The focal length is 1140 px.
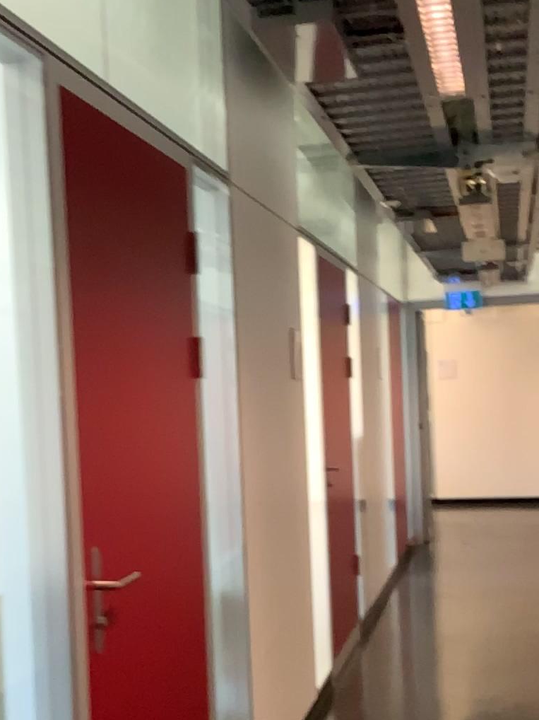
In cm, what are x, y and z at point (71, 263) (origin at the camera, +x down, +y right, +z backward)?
(-20, -42, -242)

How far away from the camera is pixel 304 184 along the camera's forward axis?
195 inches

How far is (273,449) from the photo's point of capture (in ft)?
14.3

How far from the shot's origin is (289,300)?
4.67 meters

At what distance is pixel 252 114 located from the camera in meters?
4.39

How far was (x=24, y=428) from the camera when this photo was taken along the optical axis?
2295 mm

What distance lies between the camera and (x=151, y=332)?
295 cm

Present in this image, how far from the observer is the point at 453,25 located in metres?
2.61

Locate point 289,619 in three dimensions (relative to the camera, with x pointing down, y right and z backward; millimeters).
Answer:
(1018, 78, -4415)

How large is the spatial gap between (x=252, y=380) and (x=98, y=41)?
1.27m

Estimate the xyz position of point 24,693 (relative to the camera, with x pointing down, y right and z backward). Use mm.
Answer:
(672, -495, -2256)

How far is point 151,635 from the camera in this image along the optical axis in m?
2.85

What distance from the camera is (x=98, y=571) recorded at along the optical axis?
2.49 m
